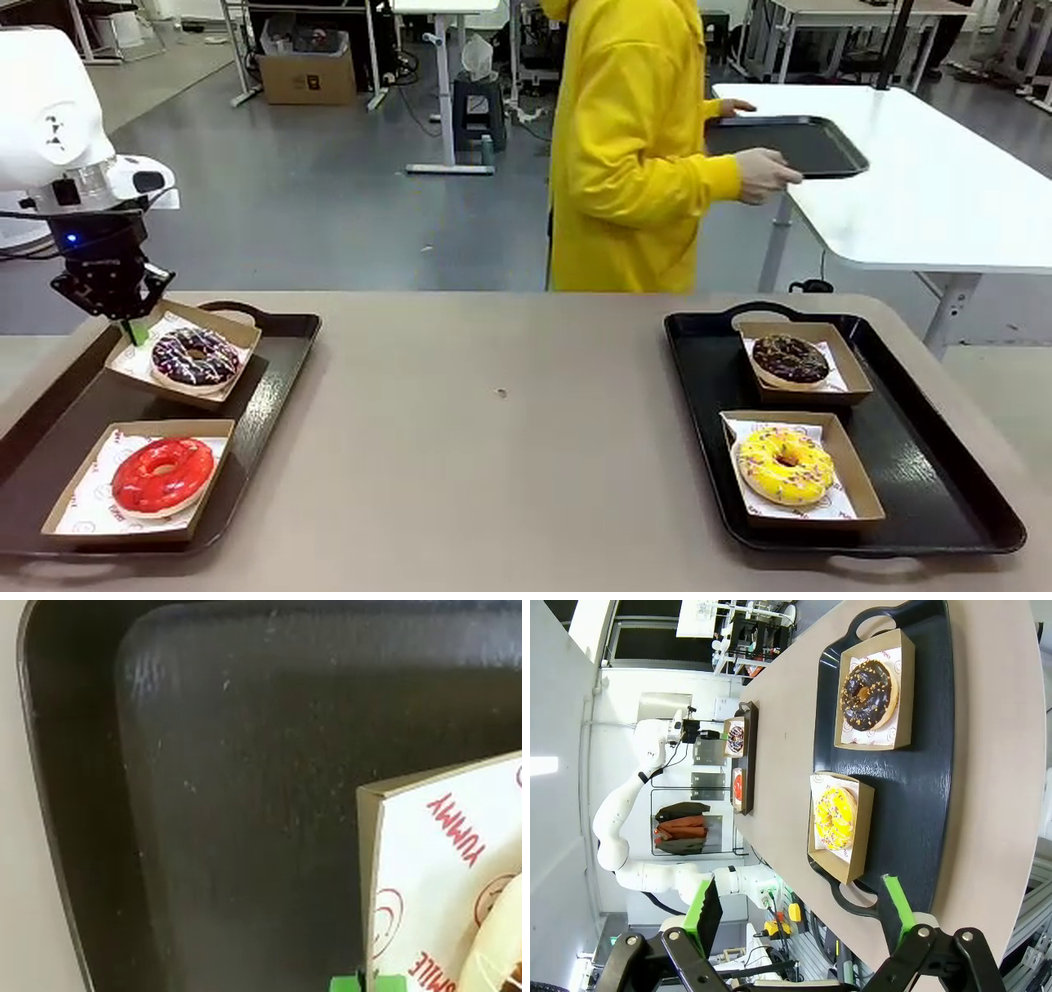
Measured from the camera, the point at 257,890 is 21.3cm away.
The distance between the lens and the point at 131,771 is 20.5cm.
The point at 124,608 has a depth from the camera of 18.1cm.
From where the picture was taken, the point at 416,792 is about 13.4cm away.
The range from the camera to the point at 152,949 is 22.5cm.
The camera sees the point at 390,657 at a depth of 18.3cm.
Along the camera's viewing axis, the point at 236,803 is 20.4cm out.
